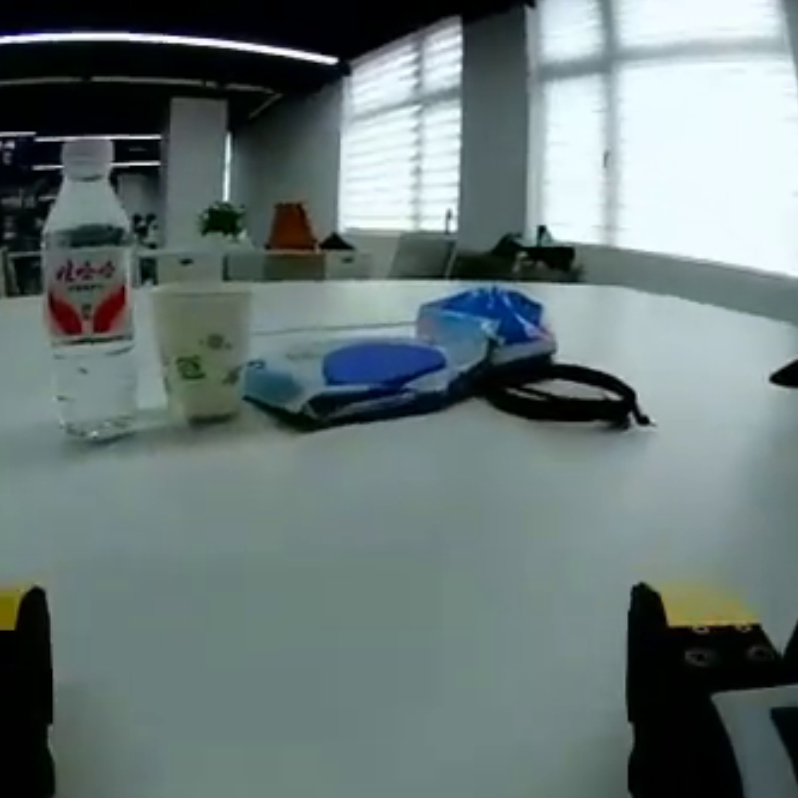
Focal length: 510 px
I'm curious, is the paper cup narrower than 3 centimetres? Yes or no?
no
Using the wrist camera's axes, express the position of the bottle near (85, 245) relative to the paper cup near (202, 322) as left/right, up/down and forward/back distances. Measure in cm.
left 5.7 centimetres / up 4.0 centimetres / back 4.7 centimetres
